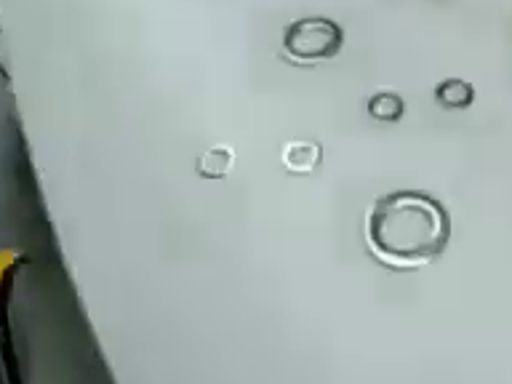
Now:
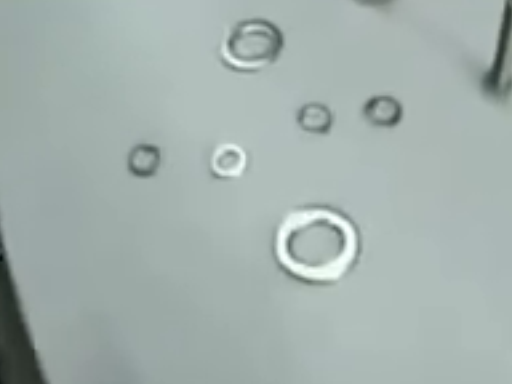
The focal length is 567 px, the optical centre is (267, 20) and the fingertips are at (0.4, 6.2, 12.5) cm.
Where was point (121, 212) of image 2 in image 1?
[192, 213]
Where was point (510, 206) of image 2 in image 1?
out of view
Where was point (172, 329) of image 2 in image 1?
[258, 321]
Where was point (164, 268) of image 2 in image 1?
[244, 262]
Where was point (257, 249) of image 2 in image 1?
[342, 239]
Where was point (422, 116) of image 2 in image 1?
[494, 97]
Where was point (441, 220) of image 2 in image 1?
out of view
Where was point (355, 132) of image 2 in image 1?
[428, 117]
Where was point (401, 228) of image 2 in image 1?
[490, 207]
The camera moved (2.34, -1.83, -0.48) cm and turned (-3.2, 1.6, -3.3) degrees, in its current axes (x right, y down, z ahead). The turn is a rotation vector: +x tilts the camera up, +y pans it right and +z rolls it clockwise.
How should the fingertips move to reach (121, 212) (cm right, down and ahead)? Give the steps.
In image 1: (192, 213)
Lens distortion: too large to triangulate
Depth ≈ 25.0 cm
Right of the camera ≈ -6.9 cm
Down from the camera ≈ 9.0 cm
Offset = (right, down, depth) - fingertips = (-6.9, 9.0, 25.0) - (0.4, 6.2, 12.5) = (-7.3, 2.8, 12.5) cm
If I closed now, would that point be between the fingertips? no
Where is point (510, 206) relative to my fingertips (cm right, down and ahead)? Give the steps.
In image 1: out of view, so can't triangulate
Depth ≈ 21.8 cm
Right of the camera ≈ 10.4 cm
Down from the camera ≈ 8.0 cm
Offset = (right, down, depth) - fingertips = (10.4, 8.0, 21.8) - (0.4, 6.2, 12.5) = (10.0, 1.8, 9.3) cm
If I closed now, would that point be between the fingertips? no
